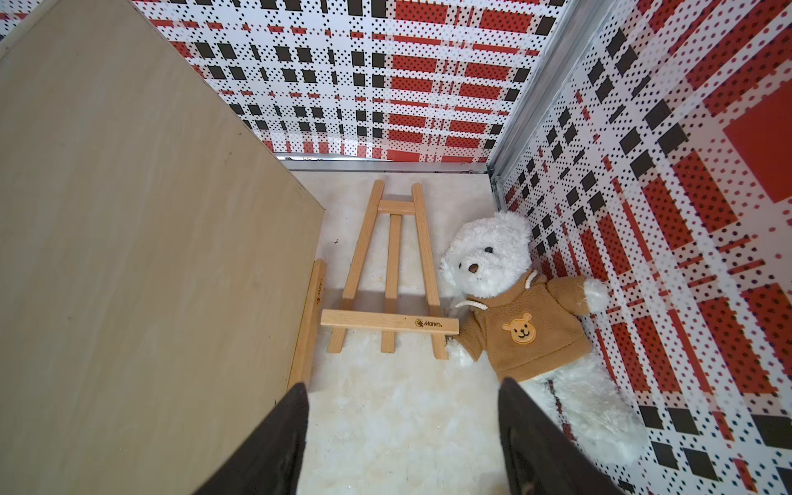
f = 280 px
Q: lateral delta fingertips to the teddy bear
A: right 16.1 centimeters
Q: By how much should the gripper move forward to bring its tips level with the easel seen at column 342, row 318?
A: about 23.4 centimeters
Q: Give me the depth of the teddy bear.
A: about 36.1 centimeters
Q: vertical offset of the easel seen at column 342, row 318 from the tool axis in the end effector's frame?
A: down 16.7 centimeters
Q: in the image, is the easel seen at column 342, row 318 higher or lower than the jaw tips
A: higher
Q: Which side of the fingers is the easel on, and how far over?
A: left 7.9 centimeters
